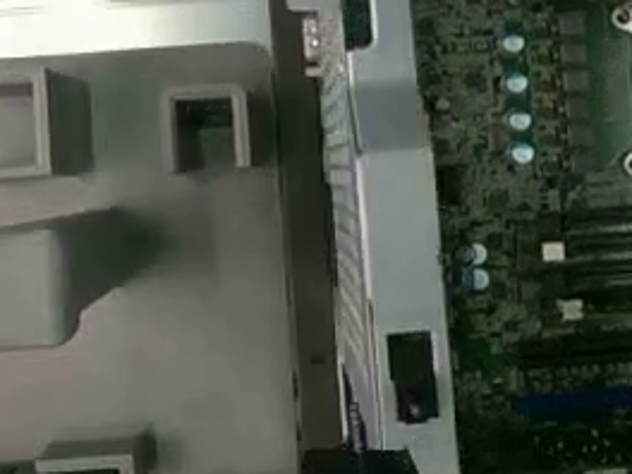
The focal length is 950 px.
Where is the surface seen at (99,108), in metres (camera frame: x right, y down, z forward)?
(-0.085, -0.050, 0.366)

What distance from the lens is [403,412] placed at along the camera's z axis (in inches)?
8.33

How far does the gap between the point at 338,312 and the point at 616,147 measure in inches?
4.91

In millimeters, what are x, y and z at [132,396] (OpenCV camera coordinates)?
(-71, 61, 374)

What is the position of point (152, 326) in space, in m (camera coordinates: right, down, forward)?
(-0.063, 0.034, 0.372)

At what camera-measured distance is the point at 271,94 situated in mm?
367

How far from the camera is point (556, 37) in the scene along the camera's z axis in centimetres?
35.5

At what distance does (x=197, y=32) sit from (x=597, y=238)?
6.82 inches

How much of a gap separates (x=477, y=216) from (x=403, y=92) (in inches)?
5.91

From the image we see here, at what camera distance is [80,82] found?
35.7 centimetres

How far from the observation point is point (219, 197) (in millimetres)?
369

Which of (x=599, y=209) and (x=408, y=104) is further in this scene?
(x=599, y=209)

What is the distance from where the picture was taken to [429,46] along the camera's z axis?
0.355 metres

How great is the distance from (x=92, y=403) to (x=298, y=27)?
0.165m

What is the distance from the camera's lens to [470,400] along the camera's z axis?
366mm

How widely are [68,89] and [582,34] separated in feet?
0.633

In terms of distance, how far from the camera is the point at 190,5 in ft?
1.208

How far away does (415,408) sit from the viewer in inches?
8.32

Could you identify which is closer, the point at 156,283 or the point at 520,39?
the point at 520,39

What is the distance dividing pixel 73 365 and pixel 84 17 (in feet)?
0.445

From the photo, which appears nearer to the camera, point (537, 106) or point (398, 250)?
point (398, 250)

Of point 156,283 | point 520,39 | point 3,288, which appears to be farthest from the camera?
point 156,283

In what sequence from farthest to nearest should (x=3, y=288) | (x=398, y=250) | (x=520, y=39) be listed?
1. (x=520, y=39)
2. (x=3, y=288)
3. (x=398, y=250)
